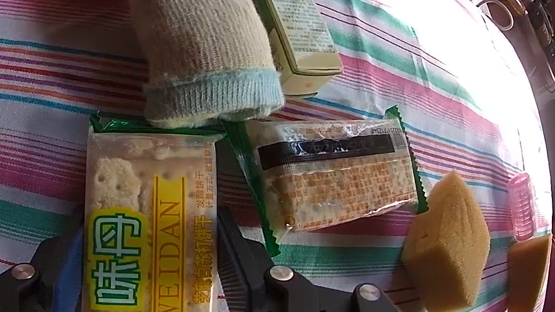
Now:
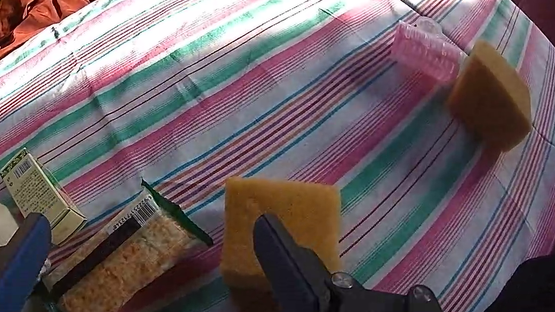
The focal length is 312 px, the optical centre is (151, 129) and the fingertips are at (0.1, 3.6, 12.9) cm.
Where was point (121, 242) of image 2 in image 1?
[378, 154]
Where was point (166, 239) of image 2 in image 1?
[408, 183]
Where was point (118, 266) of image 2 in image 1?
[366, 175]
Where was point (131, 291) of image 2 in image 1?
[364, 212]
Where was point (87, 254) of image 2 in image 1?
[330, 137]
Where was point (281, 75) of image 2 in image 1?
[467, 125]
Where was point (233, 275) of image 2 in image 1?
[444, 254]
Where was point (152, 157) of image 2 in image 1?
[386, 93]
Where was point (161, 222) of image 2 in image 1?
[407, 162]
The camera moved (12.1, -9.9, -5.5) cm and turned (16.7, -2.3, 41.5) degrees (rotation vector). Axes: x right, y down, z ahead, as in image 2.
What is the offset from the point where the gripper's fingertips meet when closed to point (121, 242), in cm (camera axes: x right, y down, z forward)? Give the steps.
Same point in image 1: (378, 154)
Lens distortion: too large to triangulate
Estimated depth ≈ 17.3 cm
Right of the camera ≈ -1.7 cm
Down from the camera ≈ 6.6 cm
From the fingertips = (right, down, depth) - fingertips = (-1.7, 6.6, 17.3) - (0.1, 3.6, 12.9) = (-1.8, 3.0, 4.4) cm
Is that point where the fingertips would close? no
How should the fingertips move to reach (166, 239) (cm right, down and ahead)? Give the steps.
Same point in image 1: (408, 183)
Lens distortion: too large to triangulate
Estimated depth ≈ 16.7 cm
Right of the camera ≈ 0.9 cm
Down from the camera ≈ 6.2 cm
From the fingertips = (right, down, depth) - fingertips = (0.9, 6.2, 16.7) - (0.1, 3.6, 12.9) = (0.8, 2.6, 3.8) cm
Is that point where the fingertips would close? no
